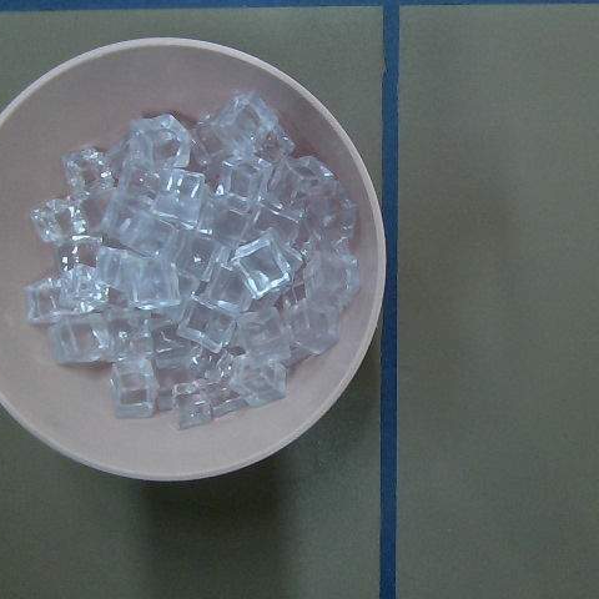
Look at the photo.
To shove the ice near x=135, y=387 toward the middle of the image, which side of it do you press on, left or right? left
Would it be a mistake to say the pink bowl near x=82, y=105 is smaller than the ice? yes
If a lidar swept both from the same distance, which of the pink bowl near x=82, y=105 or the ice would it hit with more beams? the pink bowl
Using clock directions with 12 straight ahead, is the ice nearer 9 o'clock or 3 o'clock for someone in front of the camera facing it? 3 o'clock
